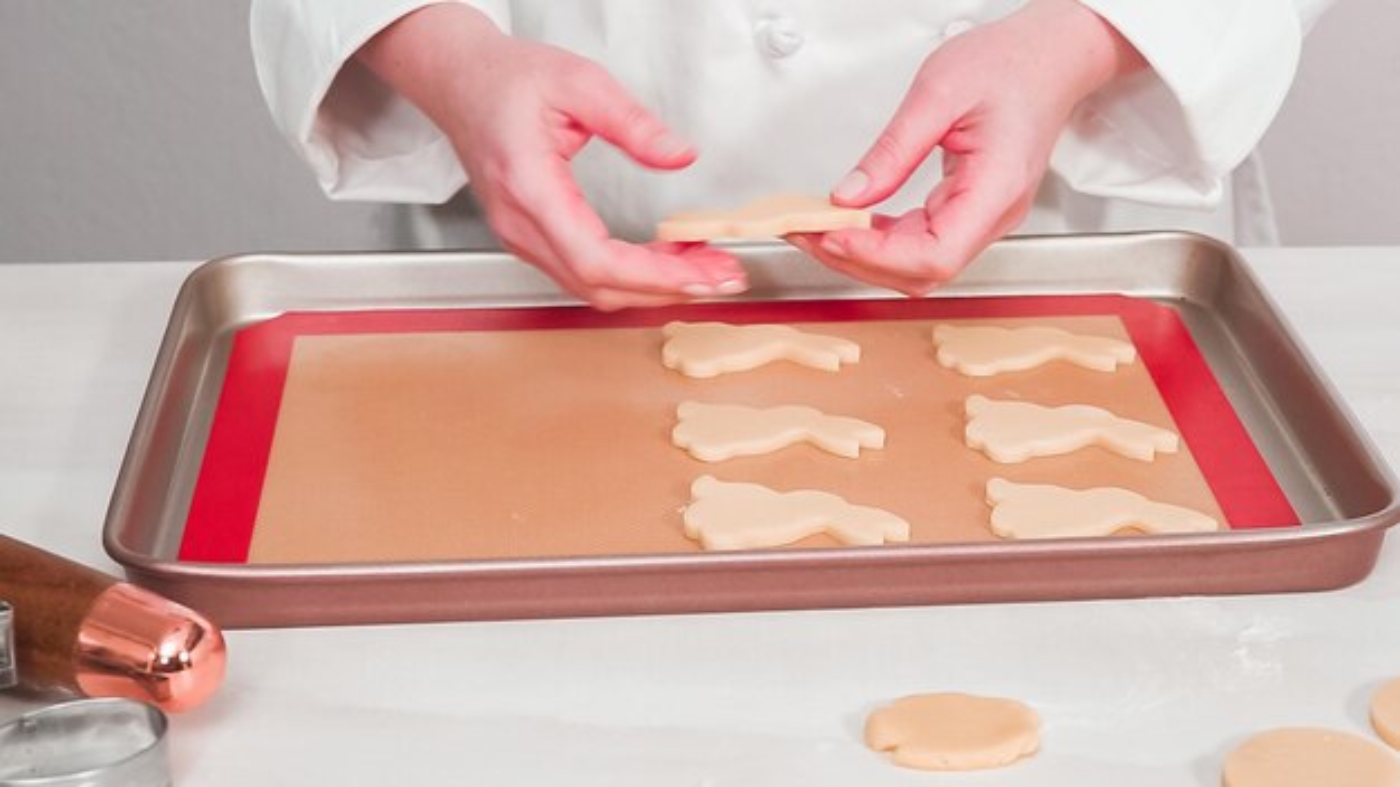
Identify the larger of the cookie dough held in hand @ (x=761, y=220) and the round cookie dough piece @ (x=953, y=732). Answer in JSON. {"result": "cookie dough held in hand"}
Which is farther from the spot the photo was taken from, the round cookie dough piece @ (x=953, y=732) or the silicone baking mat? Answer in JSON. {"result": "silicone baking mat"}
Which is of larger size, the unbaked sugar cookie dough @ (x=779, y=517) or the silicone baking mat? Answer in JSON. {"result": "silicone baking mat"}
